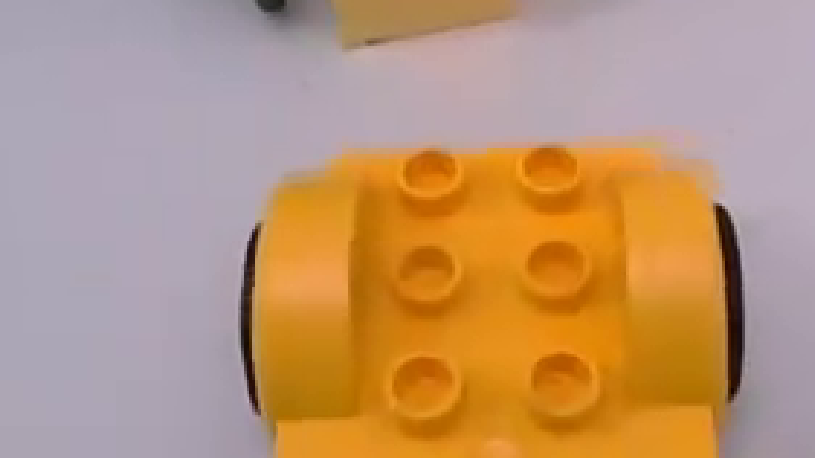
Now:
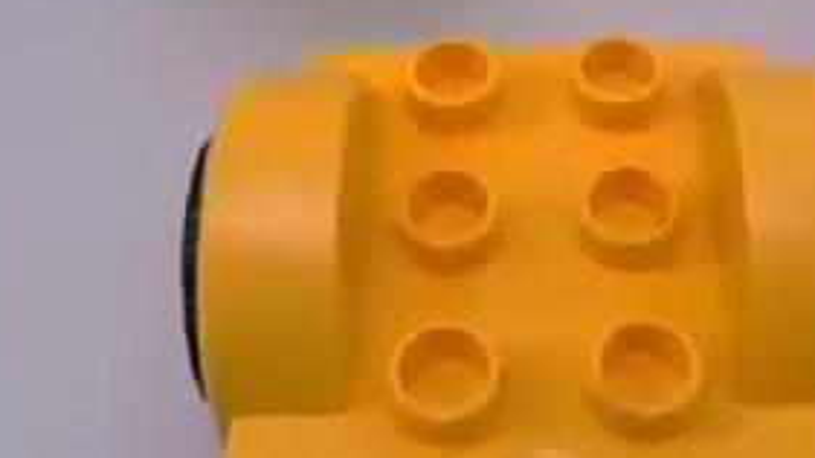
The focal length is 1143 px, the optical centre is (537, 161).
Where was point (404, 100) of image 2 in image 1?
[396, 193]
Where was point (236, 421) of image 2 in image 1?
[280, 424]
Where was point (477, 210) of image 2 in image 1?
[447, 272]
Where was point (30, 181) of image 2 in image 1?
[120, 250]
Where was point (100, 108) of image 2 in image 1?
[171, 193]
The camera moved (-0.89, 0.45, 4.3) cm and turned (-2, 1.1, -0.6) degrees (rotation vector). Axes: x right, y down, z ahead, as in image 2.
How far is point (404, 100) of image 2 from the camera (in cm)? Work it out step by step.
In image 1: (396, 193)
Lens distortion: small
Without the rotation = (396, 193) rotated by (2, -1.1, 0.6) degrees = (374, 152)
Shift in y = 152 - 100 = 52 px
Pixels from centre = 152 - 161 = -9 px
Depth = (focal length · move down - pixels from centre · move ahead) / shift = (1143 · 0.45 - (-9) · 4.3) / 52 = (514.35 - (-38.7)) / 52 = 553.05 / 52 = 10.6 cm
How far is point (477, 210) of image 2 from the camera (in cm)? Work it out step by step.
In image 1: (447, 272)
Lens distortion: small
Without the rotation = (447, 272) rotated by (2, -1.1, 0.6) degrees = (424, 231)
Shift in x = 424 - 477 = -53 px
Pixels from centre = 424 - 537 = -113 px
Depth = (focal length · move right - pixels from centre · move ahead) / shift = (1143 · (-0.89) - (-113) · 4.3) / (-53) = (-1017.27 - (-485.9)) / (-53) = -531.37 / (-53) = 10.0 cm
